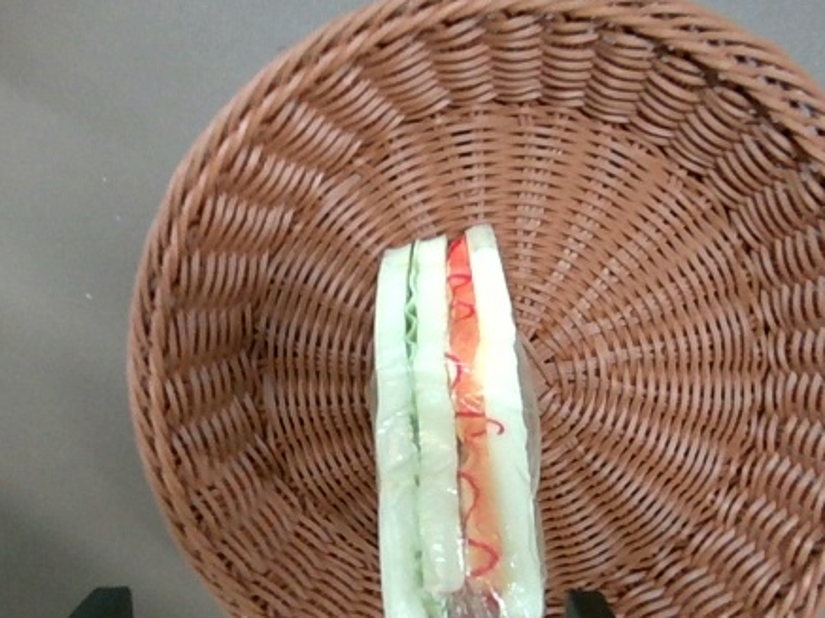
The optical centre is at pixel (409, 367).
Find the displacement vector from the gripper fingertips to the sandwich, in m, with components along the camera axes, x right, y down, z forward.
0.026, -0.025, 0.070
